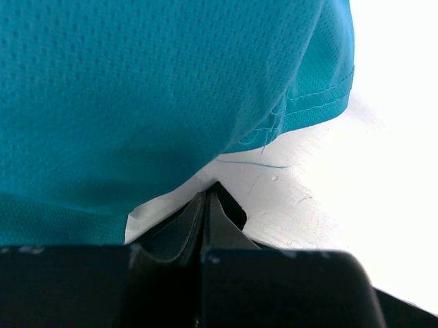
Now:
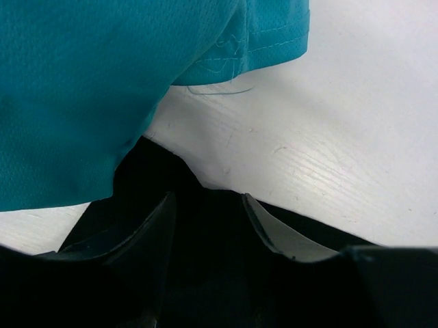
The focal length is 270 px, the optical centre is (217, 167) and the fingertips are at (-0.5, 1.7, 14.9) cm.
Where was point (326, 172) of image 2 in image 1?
[354, 224]
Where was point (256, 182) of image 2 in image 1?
[275, 231]
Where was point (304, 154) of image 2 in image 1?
[331, 205]
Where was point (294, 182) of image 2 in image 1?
[317, 233]
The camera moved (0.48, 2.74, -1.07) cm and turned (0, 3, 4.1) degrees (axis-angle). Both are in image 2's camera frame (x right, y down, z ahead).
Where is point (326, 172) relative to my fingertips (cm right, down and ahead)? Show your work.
Same point in image 1: (354, 224)
Lens distortion: small
Corrected for the turn = (354, 224) rotated by (0, -3, -4.1) degrees = (340, 213)
Shift in y = 213 - 172 = 41 px
Pixels from centre = 213 - 167 = 46 px
Depth = (focal length * move down - pixels from centre * move ahead) / shift = (270 * 2.74 - 46 * (-1.07)) / 41 = (739.8 - (-49.22)) / 41 = 789.02 / 41 = 19.2 cm
Right of the camera = (x - centre x) * depth / focal length = (326 - 217) * 19.2 / 270 = 7.8 cm
Down from the camera = (y - centre y) * depth / focal length = (172 - 167) * 19.2 / 270 = 0.4 cm
From the fingertips = (right, down, depth) - fingertips = (7.8, 0.4, 19.2) - (-0.5, 1.7, 14.9) = (8.3, -1.3, 4.3) cm
Between the fingers? no
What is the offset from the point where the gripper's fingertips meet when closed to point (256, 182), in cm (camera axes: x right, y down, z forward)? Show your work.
Same point in image 1: (275, 231)
Lens distortion: small
Corrected for the turn = (275, 231) rotated by (0, -3, -4.1) degrees = (265, 227)
Shift in y = 227 - 182 = 45 px
Pixels from centre = 227 - 167 = 60 px
Depth = (focal length * move down - pixels from centre * move ahead) / shift = (270 * 2.74 - 60 * (-1.07)) / 45 = (739.8 - (-64.2)) / 45 = 804 / 45 = 17.9 cm
Right of the camera = (x - centre x) * depth / focal length = (256 - 217) * 17.9 / 270 = 2.6 cm
Down from the camera = (y - centre y) * depth / focal length = (182 - 167) * 17.9 / 270 = 1.0 cm
From the fingertips = (right, down, depth) - fingertips = (2.6, 1.0, 17.9) - (-0.5, 1.7, 14.9) = (3.1, -0.7, 3.0) cm
Between the fingers? no
